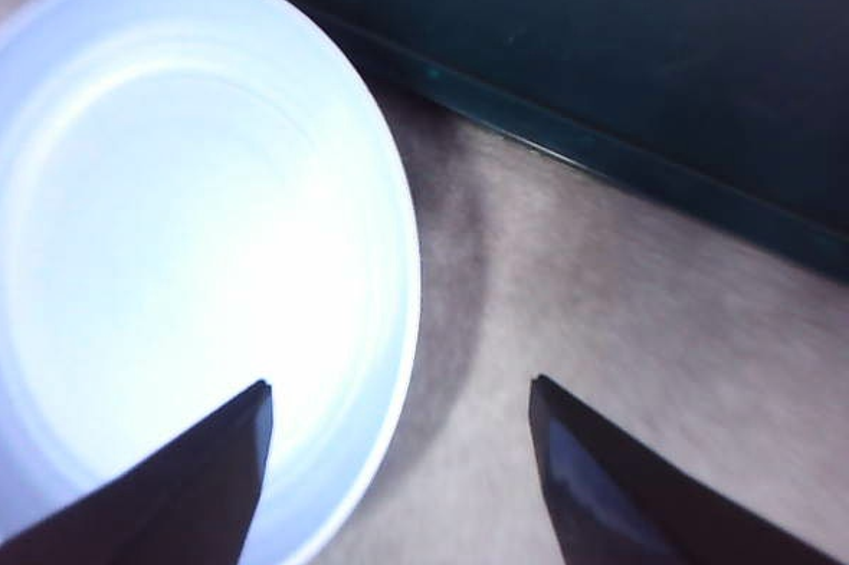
Which way to the plate at 173,214 from the tool tip, left or right?
The plate at 173,214? left.
How far ahead of the fingertips is the plate at 173,214, measured along the gripper's pointing direction? In centimeters, please.
Roughly 10.9 cm.
